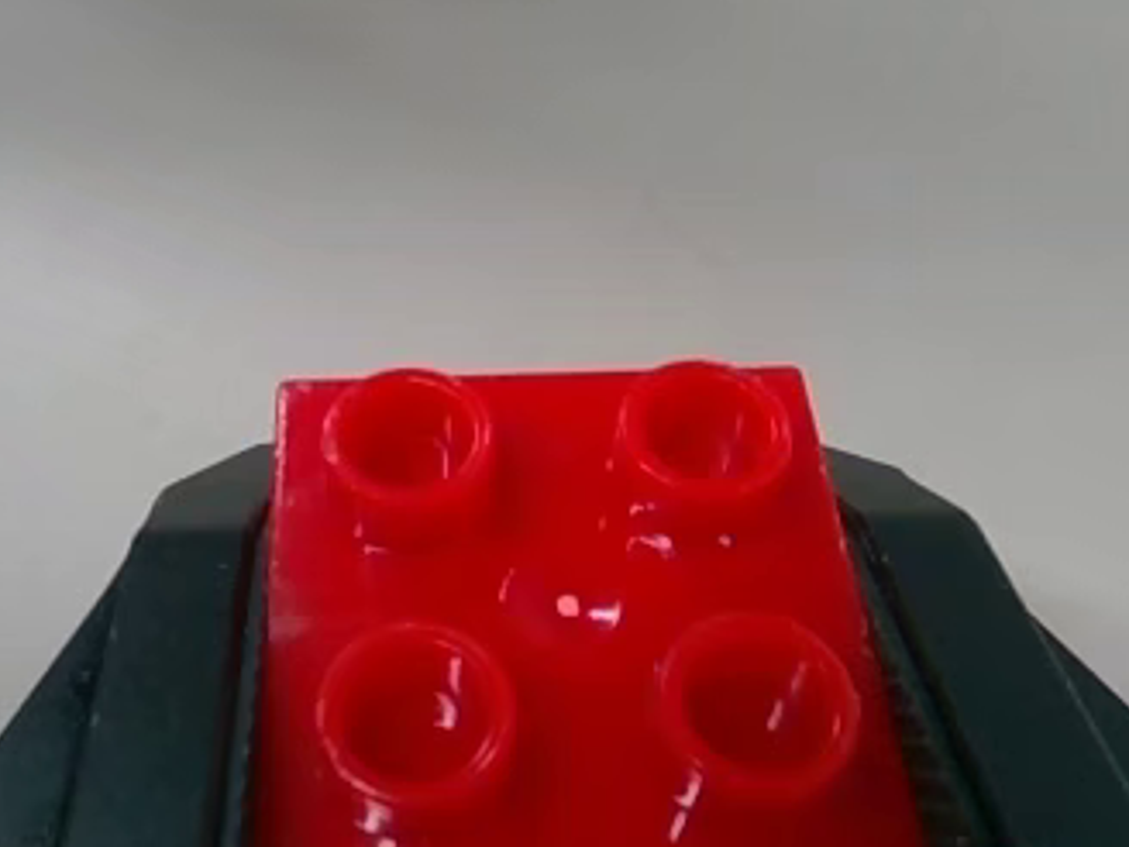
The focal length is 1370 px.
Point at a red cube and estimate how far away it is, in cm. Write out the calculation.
Pixel: (586, 824)
Opposite edges: (259, 735), (888, 720)
Span in pixels = √((888 - 259)² + (735 - 720)²) = 629 px
Physical span ≈ 3.1 cm
Depth = focal length × physical span / span in pixels = 1370 × 3.1 / 629 = 6.8 cm
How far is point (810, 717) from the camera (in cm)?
6.4
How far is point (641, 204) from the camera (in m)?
0.141
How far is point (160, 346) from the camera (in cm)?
13.1
